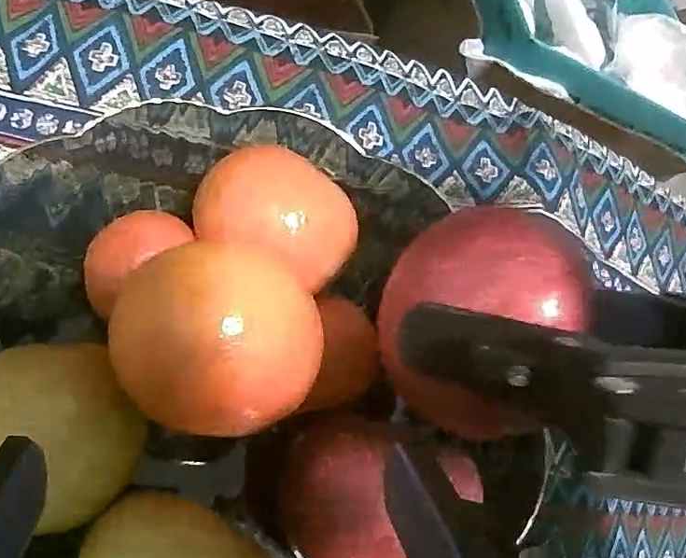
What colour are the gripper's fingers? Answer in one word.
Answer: Black
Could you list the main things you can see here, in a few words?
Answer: Fruit, a bowl, patterned cloth, black gripper
quick check: the cloth near [122, 57] or pixel [435, 264] closer to cam?
Answer: pixel [435, 264]
Of pixel [161, 95] and the red apple near [346, 514], is the latter farther from the camera?
Answer: no
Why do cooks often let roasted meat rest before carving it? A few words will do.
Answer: So it keeps its juices
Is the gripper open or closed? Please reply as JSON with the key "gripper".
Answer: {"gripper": "open"}
